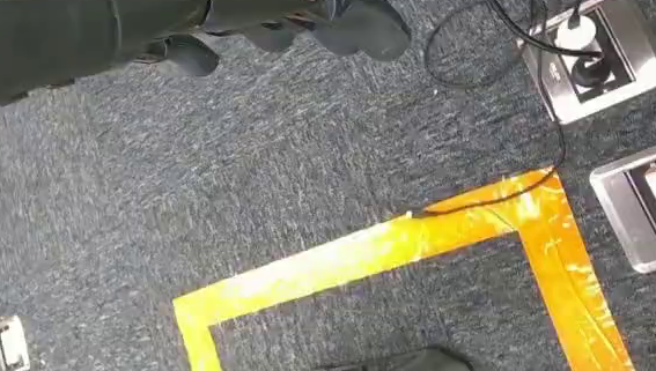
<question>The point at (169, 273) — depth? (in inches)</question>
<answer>Approximately 31.8 in</answer>
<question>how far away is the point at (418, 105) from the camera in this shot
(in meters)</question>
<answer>Approximately 0.667 m</answer>
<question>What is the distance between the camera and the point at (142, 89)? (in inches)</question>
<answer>Approximately 34.5 in</answer>
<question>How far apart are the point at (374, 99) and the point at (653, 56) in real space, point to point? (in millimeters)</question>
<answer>Approximately 306 mm</answer>
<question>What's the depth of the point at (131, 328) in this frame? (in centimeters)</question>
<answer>Approximately 83.1 cm</answer>
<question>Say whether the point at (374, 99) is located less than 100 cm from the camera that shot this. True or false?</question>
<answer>True</answer>
